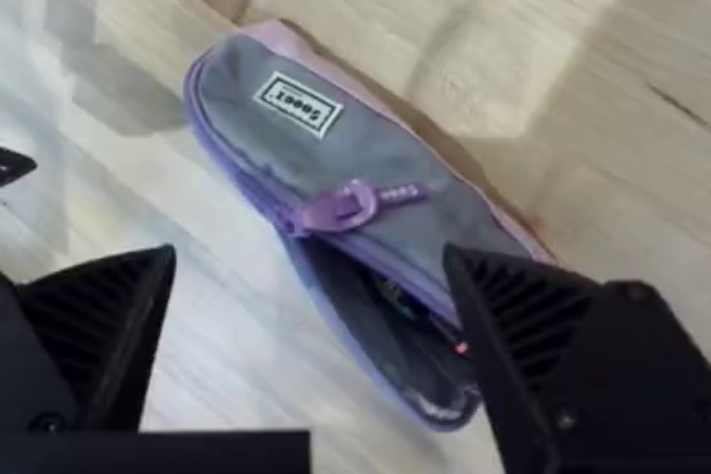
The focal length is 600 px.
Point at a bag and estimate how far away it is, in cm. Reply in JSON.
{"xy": [365, 201], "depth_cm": 24.1}
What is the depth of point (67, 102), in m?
0.411
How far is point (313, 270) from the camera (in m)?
0.257
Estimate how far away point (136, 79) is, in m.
0.382
